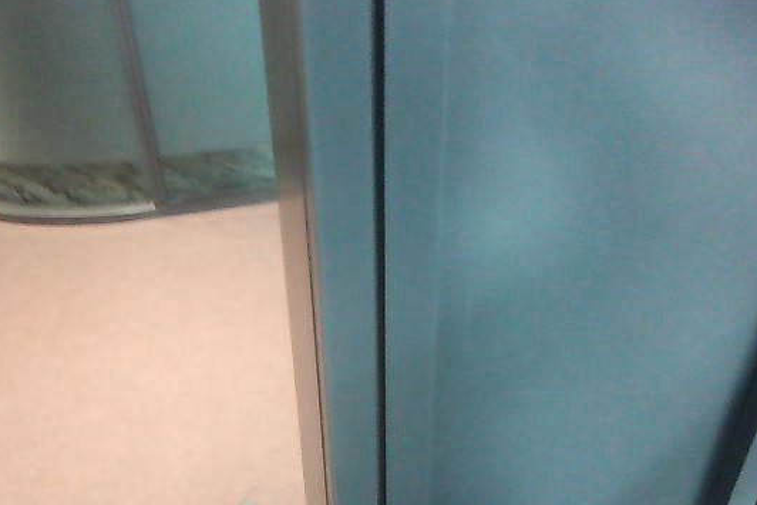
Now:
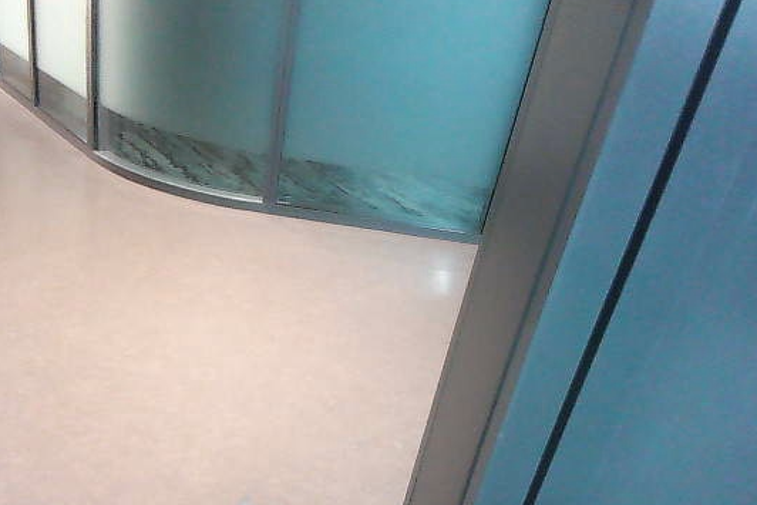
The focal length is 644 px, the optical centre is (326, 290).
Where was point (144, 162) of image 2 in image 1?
[23, 199]
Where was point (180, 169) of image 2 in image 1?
[62, 195]
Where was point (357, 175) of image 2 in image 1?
[240, 153]
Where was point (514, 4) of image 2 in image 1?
out of view
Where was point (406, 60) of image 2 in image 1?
[251, 28]
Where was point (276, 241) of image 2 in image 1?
[180, 243]
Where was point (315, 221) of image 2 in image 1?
[213, 210]
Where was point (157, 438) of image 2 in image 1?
[116, 484]
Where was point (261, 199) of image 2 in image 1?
[152, 205]
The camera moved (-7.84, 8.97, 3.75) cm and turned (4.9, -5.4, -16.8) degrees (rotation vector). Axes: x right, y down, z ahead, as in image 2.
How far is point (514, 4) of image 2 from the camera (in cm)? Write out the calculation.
Same point in image 1: out of view, so can't triangulate
Depth ≈ 213.6 cm
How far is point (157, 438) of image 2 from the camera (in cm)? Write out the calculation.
Same point in image 1: (116, 484)
Lens distortion: small
With the camera's turn undone = (116, 484) rotated by (-4.9, 5.4, 16.8) degrees = (122, 477)
Shift in y = 477 - 438 = 39 px
Pixels from centre = 477 - 290 = 187 px
Depth = (focal length · move down - pixels from centre · move ahead) / shift = (644 · 8.97 - 187 · 3.75) / 39 = (5776.68 - 701.25) / 39 = 5075.43 / 39 = 130.1 cm
